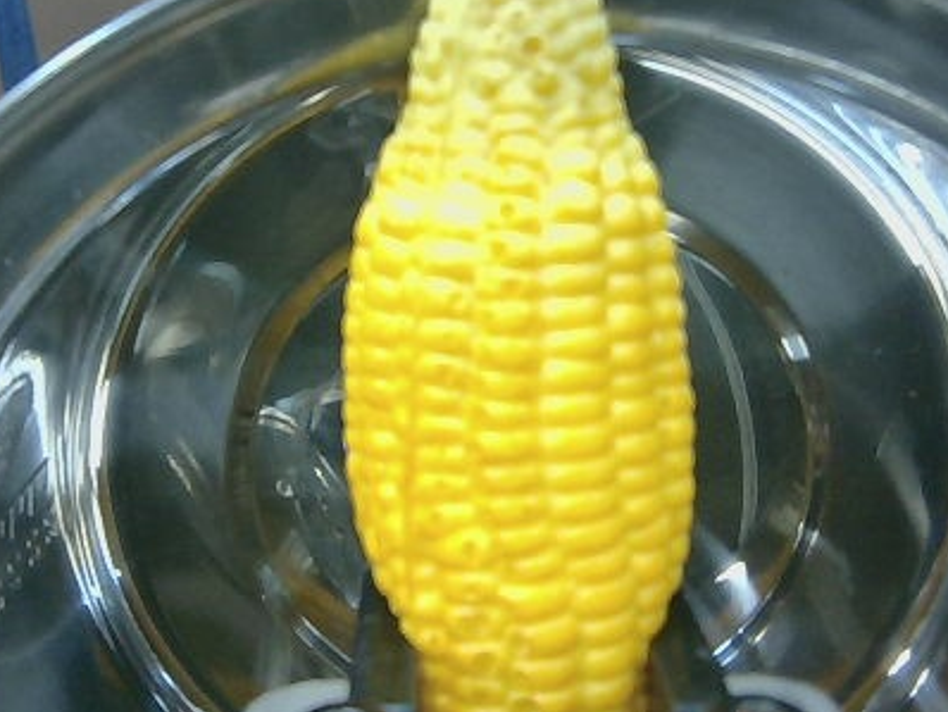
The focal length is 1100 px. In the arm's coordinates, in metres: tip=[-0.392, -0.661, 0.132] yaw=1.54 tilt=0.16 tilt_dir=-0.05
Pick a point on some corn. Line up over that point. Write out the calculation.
Corn: at (515, 346)
Where the gripper would land: (515, 632)
Gap right in the picture ≈ -0.002 m
Gap up in the picture ≈ 0.049 m
Picture right, in the arm's axes = (cos(yaw), sin(yaw)) = (cos(1.54), sin(1.54)) = (0.031, 1.000)
Picture up, in the arm's axes = (-sin(yaw), cos(yaw)) = (-1.000, 0.031)
Move = gap right × picture right + gap up × picture up = -0.002 × (0.031, 1.000) + 0.049 × (-1.000, 0.031) = (-0.049, 0.000) m
New position = tip + move = (-0.392, -0.661) + (-0.049, 0.000) = (-0.441, -0.661) m
Length of the move = √((-0.049)² + 0.000²) = 0.049 m
Lined up before moving (within 0.02 m)? 0.049 ≥ 0.02, so no
